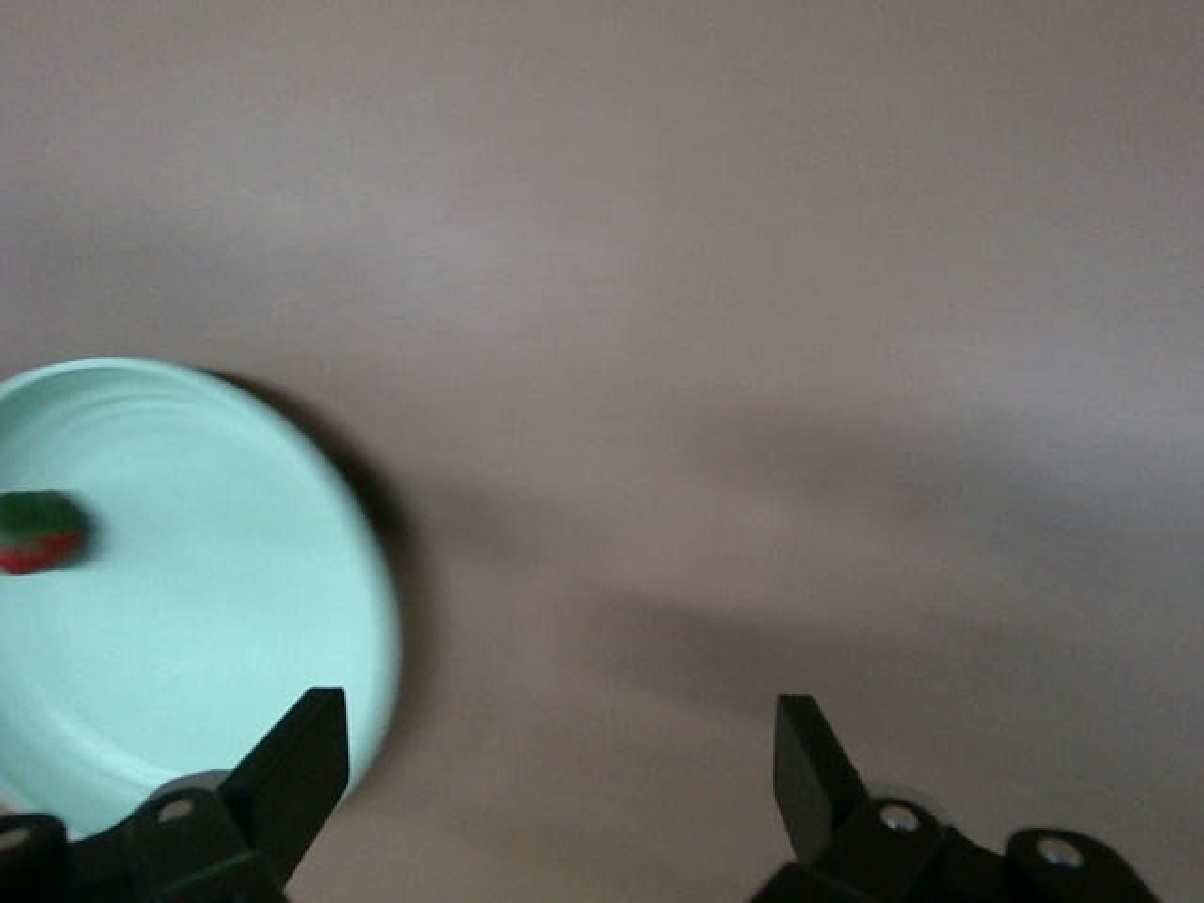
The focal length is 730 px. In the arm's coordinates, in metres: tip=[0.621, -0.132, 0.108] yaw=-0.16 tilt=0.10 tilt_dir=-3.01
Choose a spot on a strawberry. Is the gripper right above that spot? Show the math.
Strawberry: at (44, 525)
Where the gripper would land: (610, 588)
Error right in the image ≈ -0.213 m
Error up in the image ≈ 0.027 m
Image right, in the arm's axes = (cos(yaw), sin(yaw)) = (cos(-0.16), sin(-0.16)) = (0.987, -0.159)
Image up, in the arm's axes = (-sin(yaw), cos(yaw)) = (0.159, 0.987)
Move = error right · image right + error up · image up = -0.213 · (0.987, -0.159) + 0.027 · (0.159, 0.987) = (-0.206, 0.061) m
Goal = tip + move = (0.621, -0.132) + (-0.206, 0.061) = (0.415, -0.071) m
Distance to move = √((-0.206)² + 0.061²) = 0.215 m
Lined up (within 0.02 m)? 0.215 ≥ 0.02, so no
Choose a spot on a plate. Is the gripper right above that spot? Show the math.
Plate: at (228, 591)
Where the gripper would land: (610, 588)
Error right in the image ≈ -0.153 m
Error up in the image ≈ -0.002 m
Image right, in the arm's axes = (cos(yaw), sin(yaw)) = (cos(-0.16), sin(-0.16)) = (0.987, -0.159)
Image up, in the arm's axes = (-sin(yaw), cos(yaw)) = (0.159, 0.987)
Move = error right · image right + error up · image up = -0.153 · (0.987, -0.159) + (-0.002) · (0.159, 0.987) = (-0.151, 0.022) m
Goal = tip + move = (0.621, -0.132) + (-0.151, 0.022) = (0.470, -0.110) m
Distance to move = √((-0.151)² + 0.022²) = 0.153 m
Lined up (within 0.02 m)? 0.153 ≥ 0.02, so no
